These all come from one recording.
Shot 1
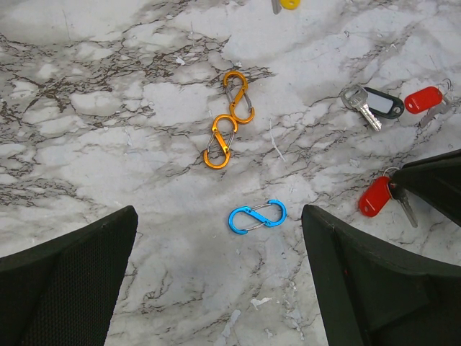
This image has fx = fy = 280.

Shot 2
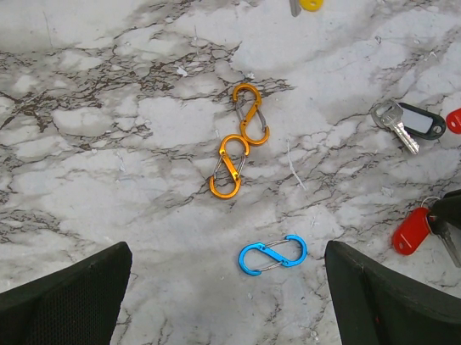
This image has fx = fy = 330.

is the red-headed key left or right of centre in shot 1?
right
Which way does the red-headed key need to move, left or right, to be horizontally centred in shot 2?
left
